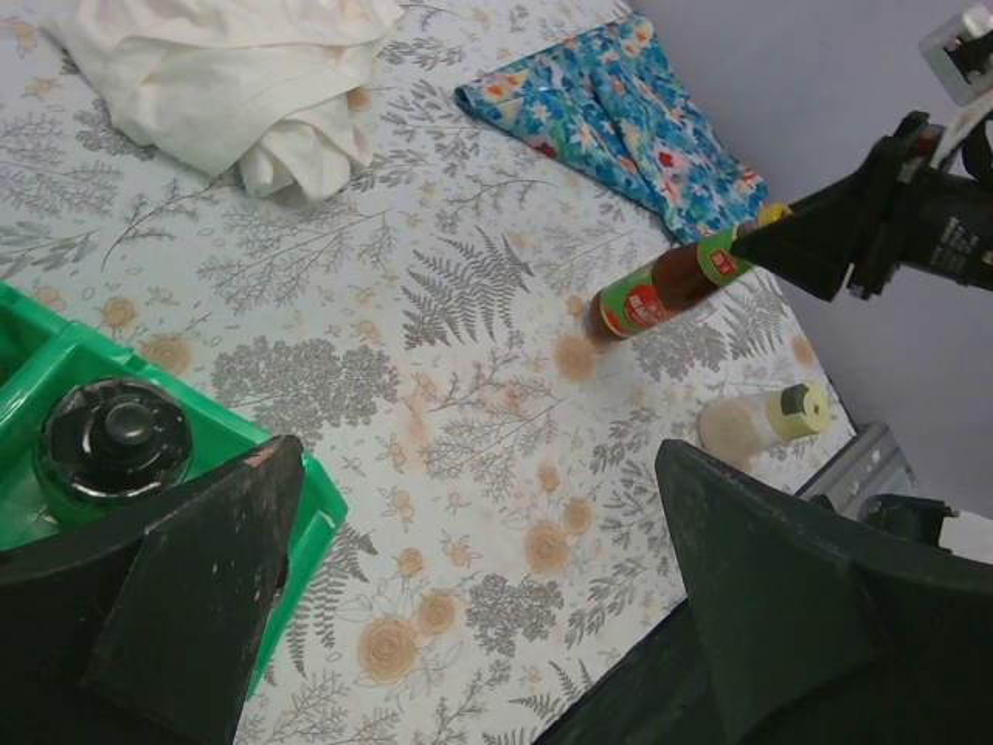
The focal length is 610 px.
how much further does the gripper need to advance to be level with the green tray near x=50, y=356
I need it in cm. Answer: 10.6
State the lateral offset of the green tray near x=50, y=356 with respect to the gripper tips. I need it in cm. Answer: 20.3 to the left
